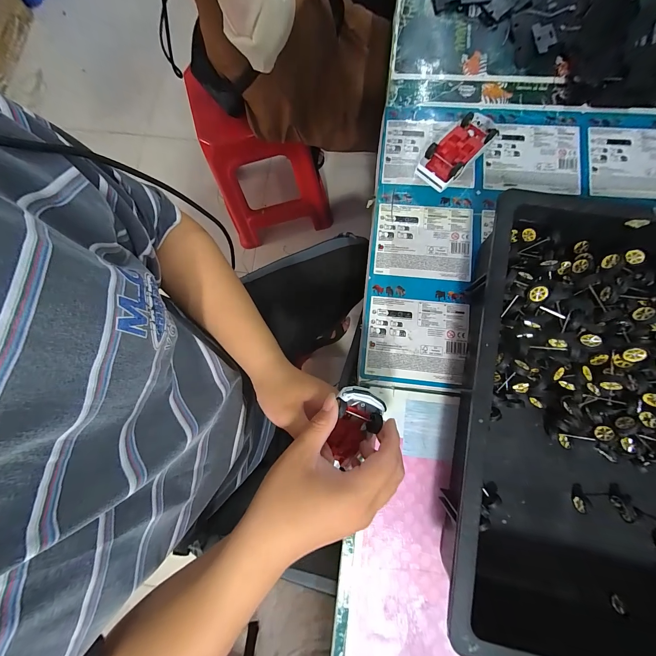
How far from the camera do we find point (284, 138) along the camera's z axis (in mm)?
697

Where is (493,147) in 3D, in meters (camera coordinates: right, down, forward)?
(0.248, -0.269, 0.416)

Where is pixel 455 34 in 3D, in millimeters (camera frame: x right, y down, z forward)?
(209, -478, 453)

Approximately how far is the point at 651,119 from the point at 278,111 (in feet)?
2.137

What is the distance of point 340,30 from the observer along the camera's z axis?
65.2 cm

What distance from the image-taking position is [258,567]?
8.06 inches

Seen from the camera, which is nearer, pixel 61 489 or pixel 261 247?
pixel 61 489

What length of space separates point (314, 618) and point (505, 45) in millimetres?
1371

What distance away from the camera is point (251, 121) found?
684 millimetres

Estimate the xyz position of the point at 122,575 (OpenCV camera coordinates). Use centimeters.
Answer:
(-15.2, 18.3, 20.6)

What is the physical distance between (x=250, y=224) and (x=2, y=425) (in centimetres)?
100.3

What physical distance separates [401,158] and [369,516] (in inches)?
18.20

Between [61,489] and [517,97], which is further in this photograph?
[517,97]

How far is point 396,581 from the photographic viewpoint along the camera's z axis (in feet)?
1.092

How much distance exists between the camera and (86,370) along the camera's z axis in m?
0.183

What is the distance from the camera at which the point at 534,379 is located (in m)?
0.296

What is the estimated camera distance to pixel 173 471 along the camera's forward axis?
0.864 ft

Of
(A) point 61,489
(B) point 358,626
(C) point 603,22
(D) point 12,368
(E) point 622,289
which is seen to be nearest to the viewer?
(D) point 12,368

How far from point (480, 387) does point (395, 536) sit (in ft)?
0.715

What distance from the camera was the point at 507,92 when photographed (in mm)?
428

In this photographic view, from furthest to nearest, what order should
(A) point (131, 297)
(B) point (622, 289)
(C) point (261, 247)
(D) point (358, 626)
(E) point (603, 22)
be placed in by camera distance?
(C) point (261, 247), (E) point (603, 22), (D) point (358, 626), (B) point (622, 289), (A) point (131, 297)

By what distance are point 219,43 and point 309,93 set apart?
0.186 m

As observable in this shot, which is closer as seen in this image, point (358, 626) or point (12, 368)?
point (12, 368)
